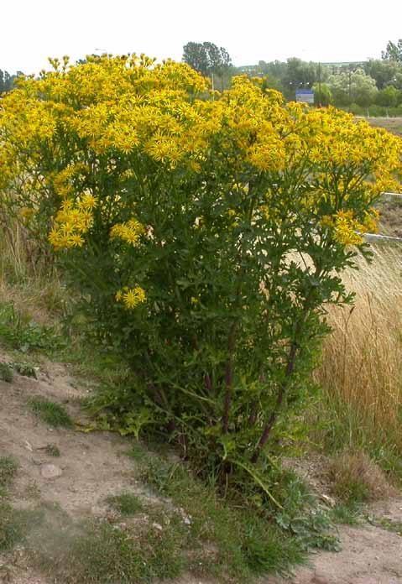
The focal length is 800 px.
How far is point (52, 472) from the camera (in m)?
3.740
